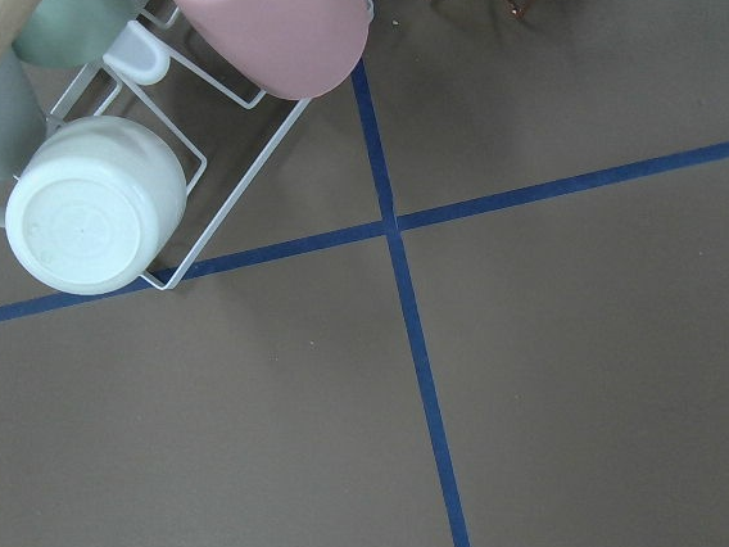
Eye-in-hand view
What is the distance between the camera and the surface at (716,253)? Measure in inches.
14.9 in
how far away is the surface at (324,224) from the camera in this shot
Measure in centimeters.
38.9 cm
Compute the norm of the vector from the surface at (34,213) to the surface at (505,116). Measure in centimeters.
27.8 cm
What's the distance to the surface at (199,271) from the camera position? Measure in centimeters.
39.2 cm
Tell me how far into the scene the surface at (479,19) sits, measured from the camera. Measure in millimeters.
384 mm
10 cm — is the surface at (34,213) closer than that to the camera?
no
